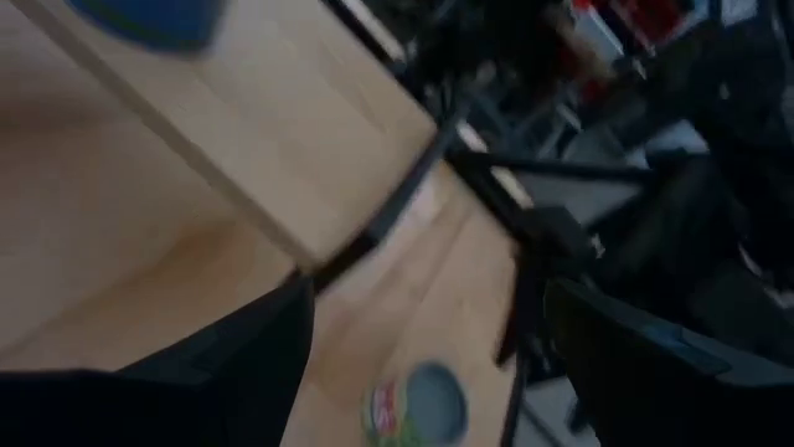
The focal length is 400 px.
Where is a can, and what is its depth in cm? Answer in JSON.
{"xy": [414, 405], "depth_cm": 29.3}
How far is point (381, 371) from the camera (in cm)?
35.7
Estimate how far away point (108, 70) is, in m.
0.16
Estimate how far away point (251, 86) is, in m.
0.21
